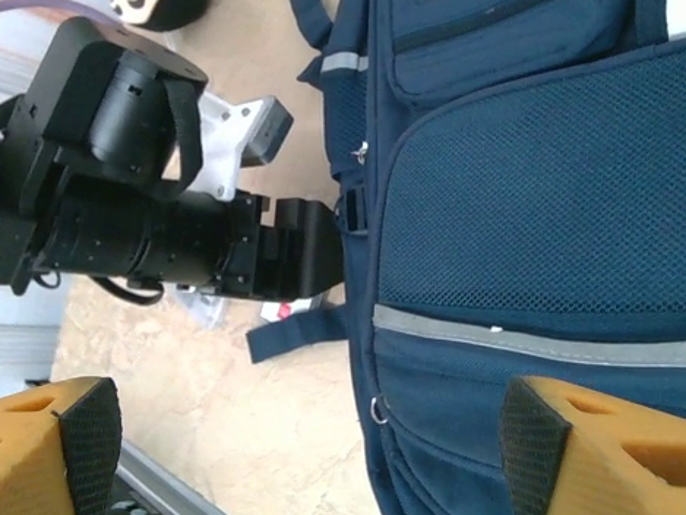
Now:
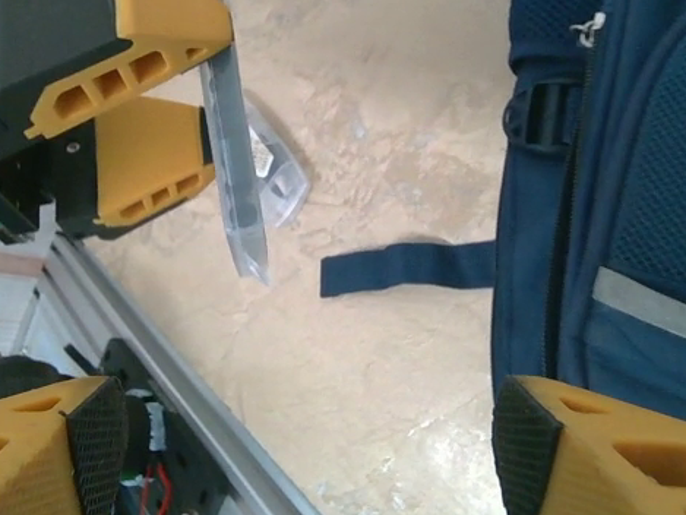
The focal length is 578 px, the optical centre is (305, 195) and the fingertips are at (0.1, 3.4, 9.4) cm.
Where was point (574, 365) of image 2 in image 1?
[370, 370]
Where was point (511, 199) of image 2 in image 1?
[350, 271]
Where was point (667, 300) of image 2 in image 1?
[407, 315]
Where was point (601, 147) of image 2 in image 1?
[376, 228]
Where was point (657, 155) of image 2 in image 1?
[394, 229]
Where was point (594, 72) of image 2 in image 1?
[366, 181]
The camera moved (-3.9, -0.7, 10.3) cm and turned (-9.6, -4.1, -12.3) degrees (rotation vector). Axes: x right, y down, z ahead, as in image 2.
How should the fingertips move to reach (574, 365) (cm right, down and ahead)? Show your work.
Same point in image 1: (370, 370)
Lens distortion: small
Corrected for the turn = (370, 370) rotated by (9.6, 4.1, 12.3) degrees = (381, 284)
Parallax in x = 381 - 574 = -193 px
Pixels from centre = 381 - 305 = 76 px
Depth = (focal length * move right - pixels from centre * move ahead) / parallax = (578 * (-3.9) - 76 * 10.3) / (-193) = (-2254.2 - 782.8) / (-193) = -3037 / (-193) = 15.7 cm
Right of the camera = (x - centre x) * depth / focal length = (574 - 305) * 15.7 / 578 = 7.3 cm
Down from the camera = (y - centre y) * depth / focal length = (365 - 195) * 15.7 / 578 = 4.6 cm
Offset = (right, down, depth) - fingertips = (7.3, 4.6, 15.7) - (0.1, 3.4, 9.4) = (7.2, 1.2, 6.3) cm
Would the fingertips close on that exact spot? no
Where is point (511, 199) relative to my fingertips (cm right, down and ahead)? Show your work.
Same point in image 1: (350, 271)
Lens distortion: small
Corrected for the turn = (350, 271) rotated by (9.6, 4.1, 12.3) degrees = (384, 187)
Parallax in x = 384 - 511 = -127 px
Pixels from centre = 384 - 305 = 79 px
Depth = (focal length * move right - pixels from centre * move ahead) / parallax = (578 * (-3.9) - 79 * 10.3) / (-127) = (-2254.2 - 813.7) / (-127) = -3067.9 / (-127) = 24.2 cm
Right of the camera = (x - centre x) * depth / focal length = (511 - 305) * 24.2 / 578 = 8.6 cm
Down from the camera = (y - centre y) * depth / focal length = (199 - 195) * 24.2 / 578 = 0.2 cm
Offset = (right, down, depth) - fingertips = (8.6, 0.2, 24.2) - (0.1, 3.4, 9.4) = (8.5, -3.2, 14.8) cm
Would the fingertips close on that exact spot? no
